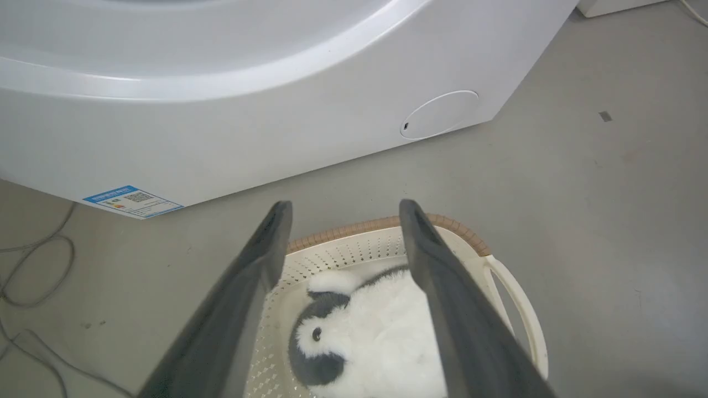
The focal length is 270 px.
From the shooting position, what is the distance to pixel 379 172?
470mm

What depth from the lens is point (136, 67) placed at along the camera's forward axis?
0.717ft

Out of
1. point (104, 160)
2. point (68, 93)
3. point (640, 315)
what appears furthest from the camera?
point (640, 315)

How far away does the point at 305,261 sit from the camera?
1.066ft

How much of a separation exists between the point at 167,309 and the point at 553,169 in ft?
2.205

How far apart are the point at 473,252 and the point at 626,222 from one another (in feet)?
1.110

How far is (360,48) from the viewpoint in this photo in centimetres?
23.8

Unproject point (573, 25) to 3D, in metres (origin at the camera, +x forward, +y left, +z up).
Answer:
(0.545, -0.469, 0.354)

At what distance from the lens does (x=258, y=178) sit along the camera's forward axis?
0.416 metres

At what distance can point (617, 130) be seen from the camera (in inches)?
18.15

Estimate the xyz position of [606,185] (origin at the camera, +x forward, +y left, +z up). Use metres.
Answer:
(0.429, -0.419, 0.012)

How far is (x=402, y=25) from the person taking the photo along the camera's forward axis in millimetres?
226

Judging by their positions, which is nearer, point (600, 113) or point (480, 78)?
point (480, 78)

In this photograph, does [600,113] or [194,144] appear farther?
[600,113]

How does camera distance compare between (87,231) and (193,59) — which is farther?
(87,231)

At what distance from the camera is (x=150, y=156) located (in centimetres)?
29.8

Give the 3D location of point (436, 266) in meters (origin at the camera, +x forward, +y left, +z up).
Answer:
(0.071, -0.022, -0.020)

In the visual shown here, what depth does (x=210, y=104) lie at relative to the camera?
251mm

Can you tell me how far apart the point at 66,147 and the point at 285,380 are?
36.5cm

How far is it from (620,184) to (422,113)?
36.5 cm

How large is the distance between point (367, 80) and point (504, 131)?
0.326 metres

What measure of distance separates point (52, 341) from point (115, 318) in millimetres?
129

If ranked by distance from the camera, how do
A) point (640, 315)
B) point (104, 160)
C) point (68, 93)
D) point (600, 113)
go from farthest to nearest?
point (600, 113), point (640, 315), point (104, 160), point (68, 93)
